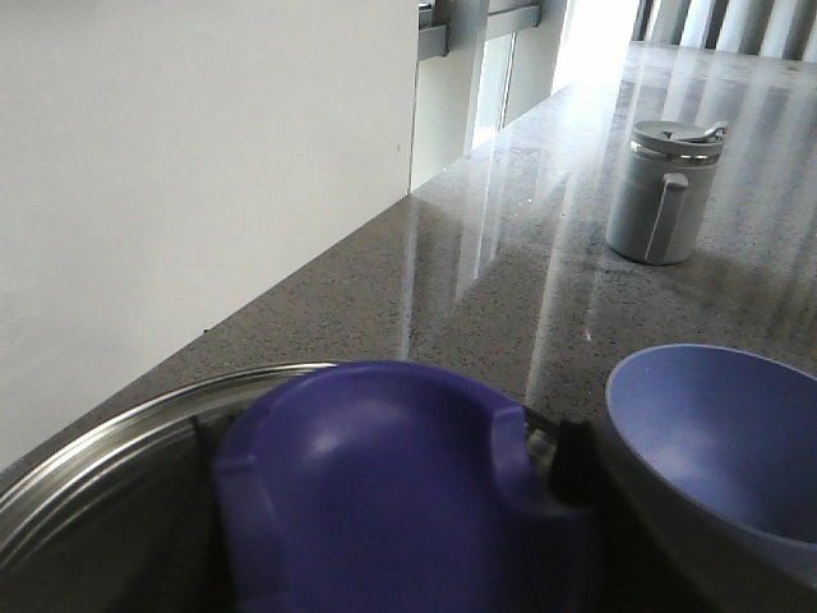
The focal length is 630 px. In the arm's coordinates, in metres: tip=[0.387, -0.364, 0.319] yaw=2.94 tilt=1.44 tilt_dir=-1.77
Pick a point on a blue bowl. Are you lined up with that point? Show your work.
Blue bowl: at (710, 437)
Spot straight below the gripper: (407, 459)
Gap right in the picture ≈ 0.192 m
Gap up in the picture ≈ 0.207 m
Picture right, in the arm's axes = (cos(yaw), sin(yaw)) = (cos(2.94), sin(2.94)) = (-0.980, 0.200)
Picture up, in the arm's axes = (-sin(yaw), cos(yaw)) = (-0.200, -0.980)
Move = gap right × picture right + gap up × picture up = 0.192 × (-0.980, 0.200) + 0.207 × (-0.200, -0.980) = (-0.230, -0.164) m
New position = tip + move = (0.387, -0.364) + (-0.230, -0.164) = (0.157, -0.528) m
Distance to move = √((-0.230)² + (-0.164)²) = 0.282 m
Lined up (within 0.02 m)? 0.282 ≥ 0.02, so no
